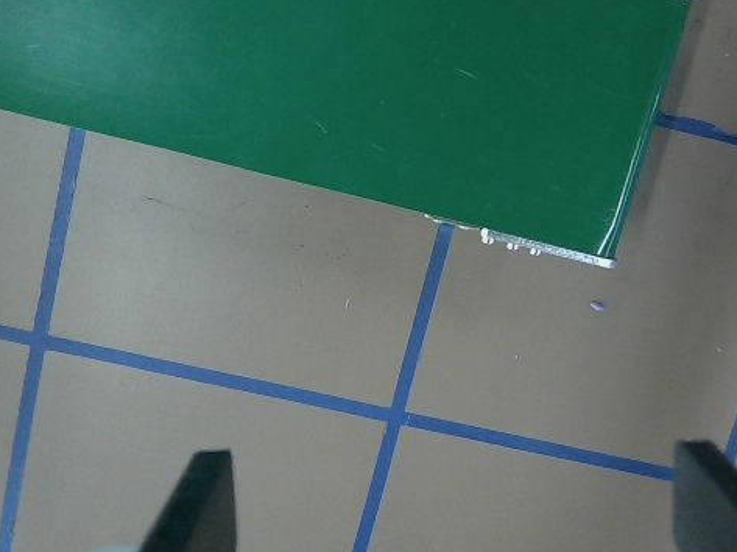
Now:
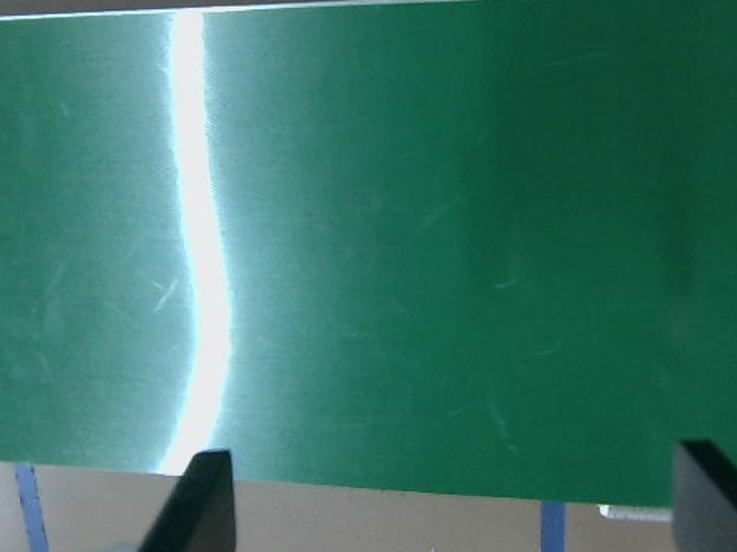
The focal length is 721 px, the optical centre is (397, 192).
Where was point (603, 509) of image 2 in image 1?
[485, 235]
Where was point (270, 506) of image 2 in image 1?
[246, 254]
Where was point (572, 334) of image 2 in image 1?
[494, 131]
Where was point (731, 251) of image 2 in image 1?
[579, 104]
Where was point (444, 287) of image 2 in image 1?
[436, 91]
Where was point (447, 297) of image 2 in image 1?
[436, 96]
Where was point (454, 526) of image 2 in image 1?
[367, 287]
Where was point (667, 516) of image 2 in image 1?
[516, 244]
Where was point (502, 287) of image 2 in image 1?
[466, 98]
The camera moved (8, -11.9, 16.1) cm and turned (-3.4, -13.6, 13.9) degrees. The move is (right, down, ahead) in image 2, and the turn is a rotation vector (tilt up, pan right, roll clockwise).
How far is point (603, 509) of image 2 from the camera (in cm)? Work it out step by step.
Match in image 1: (485, 235)
Lens distortion: small
With the camera's turn undone = (485, 235) rotated by (3.4, 13.6, -13.9) degrees = (669, 148)
Disparity in y = 148 - 509 = -361 px
Pixels from centre = 148 - 192 = -44 px
Depth = (focal length × move down - pixels from centre × move ahead) / disparity = (721 × (-11.9) - (-44) × 16.1) / (-361) = (-8579.9 - (-708.4)) / (-361) = -7871.5 / (-361) = 21.8 cm
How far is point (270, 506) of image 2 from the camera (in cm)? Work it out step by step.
Match in image 1: (246, 254)
Lens distortion: small
With the camera's turn undone = (246, 254) rotated by (3.4, 13.6, -13.9) degrees = (432, 224)
Disparity in y = 224 - 506 = -282 px
Pixels from centre = 224 - 192 = 32 px
Depth = (focal length × move down - pixels from centre × move ahead) / disparity = (721 × (-11.9) - 32 × 16.1) / (-282) = (-8579.9 - 515.2) / (-282) = -9095.1 / (-282) = 32.3 cm
